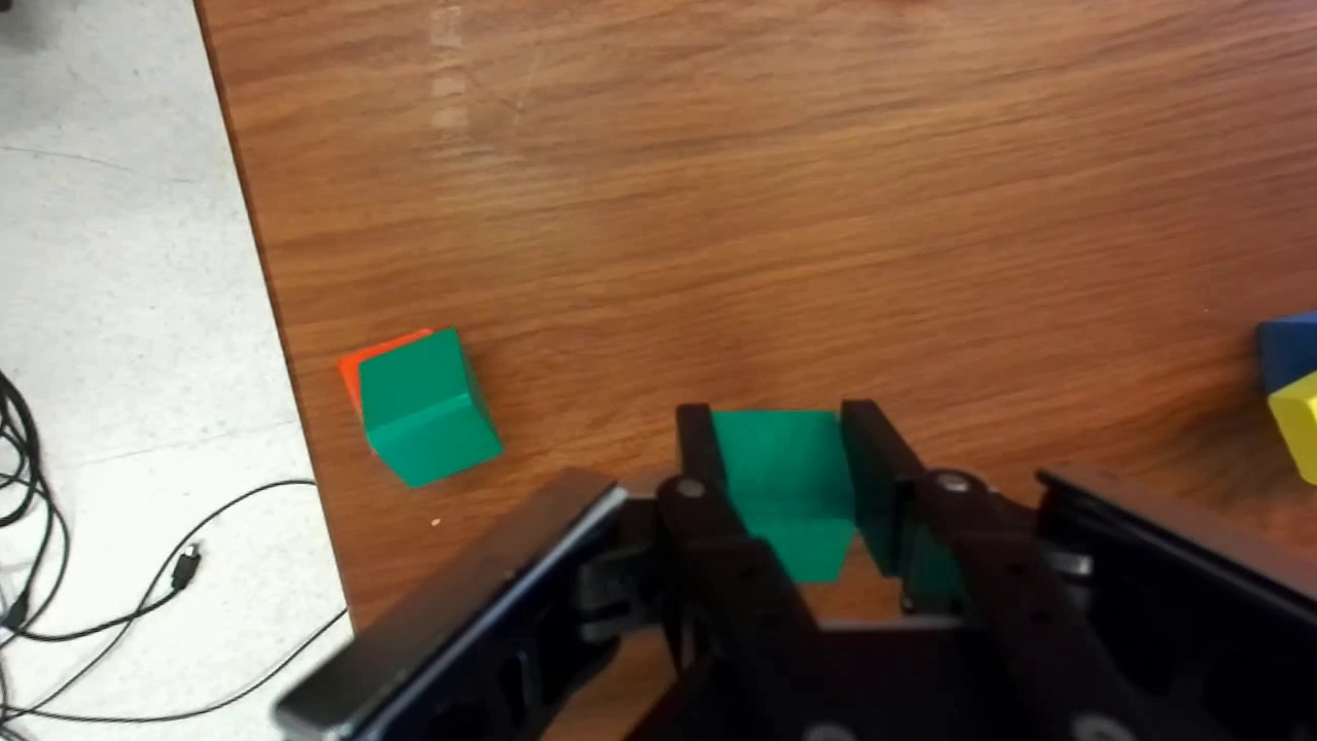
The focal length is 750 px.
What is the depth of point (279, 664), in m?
0.95
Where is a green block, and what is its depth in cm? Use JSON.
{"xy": [432, 435], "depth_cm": 19.6}
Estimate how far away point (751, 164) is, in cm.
23.5
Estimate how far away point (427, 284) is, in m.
0.23
